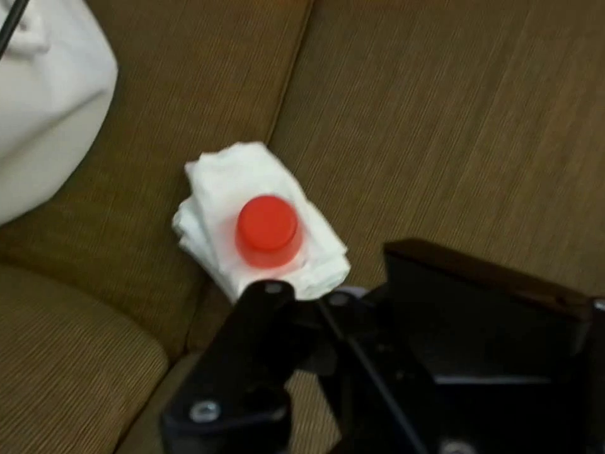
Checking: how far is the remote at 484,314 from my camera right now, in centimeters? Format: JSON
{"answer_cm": 11.3}

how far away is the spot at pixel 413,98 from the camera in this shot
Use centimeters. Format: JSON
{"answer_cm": 56.3}

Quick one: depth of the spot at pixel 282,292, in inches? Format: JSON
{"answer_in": 5.0}

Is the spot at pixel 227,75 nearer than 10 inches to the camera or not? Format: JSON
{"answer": false}

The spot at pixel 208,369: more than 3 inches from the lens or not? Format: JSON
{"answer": true}

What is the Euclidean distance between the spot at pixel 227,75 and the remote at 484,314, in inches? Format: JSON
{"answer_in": 20.5}

